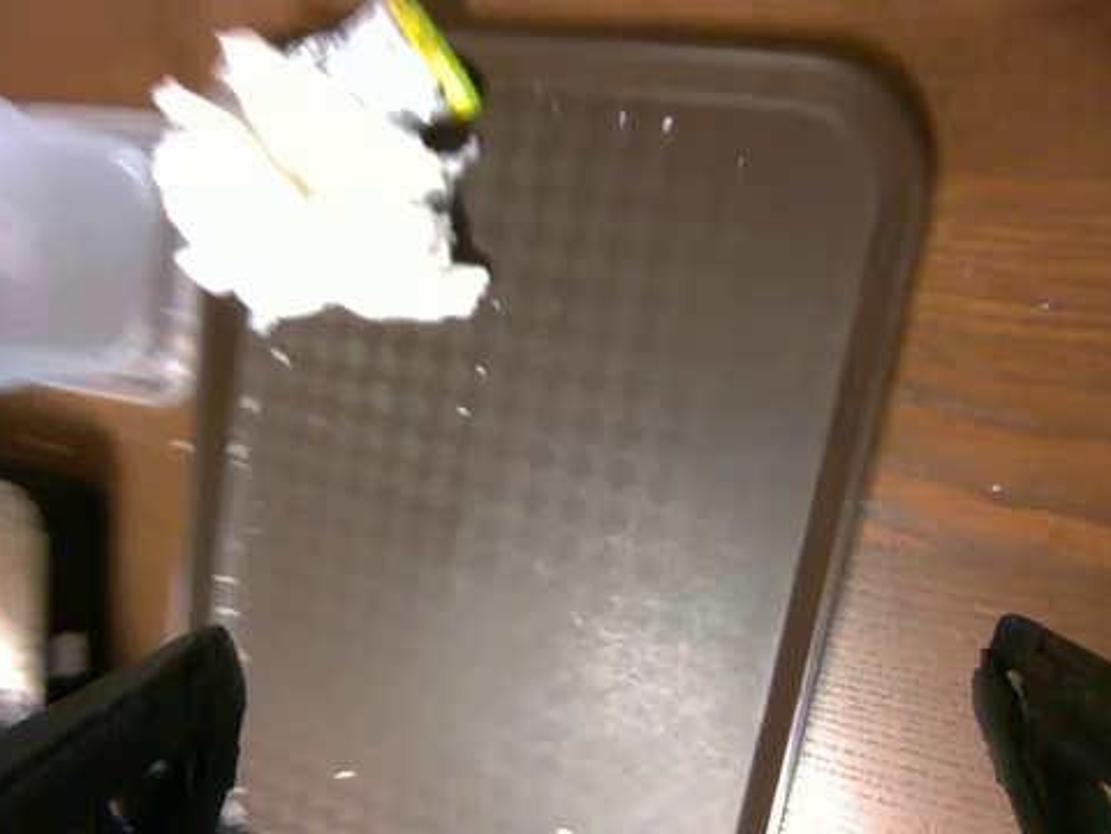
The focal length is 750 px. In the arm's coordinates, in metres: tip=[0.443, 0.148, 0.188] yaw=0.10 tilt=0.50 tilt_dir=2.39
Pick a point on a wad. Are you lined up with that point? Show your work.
Wad: pixel (315, 172)
Going straight down, the gripper lands at: (775, 479)
Offset right in the image: about -0.179 m
Offset up in the image: about 0.117 m
Image right, in the arm's axes = (cos(yaw), sin(yaw)) = (cos(0.10), sin(0.10)) = (0.995, 0.100)
Image up, in the arm's axes = (-sin(yaw), cos(yaw)) = (-0.100, 0.995)
Move = offset right * image right + offset up * image up = -0.179 * (0.995, 0.100) + 0.117 * (-0.100, 0.995) = (-0.190, 0.099) m
Goal = tip + move = (0.443, 0.148) + (-0.190, 0.099) = (0.253, 0.247) m
Length of the move = sqrt((-0.190)^2 + 0.099^2) = 0.214 m
Lined up (within 0.02 m)? 0.214 >= 0.02, so no
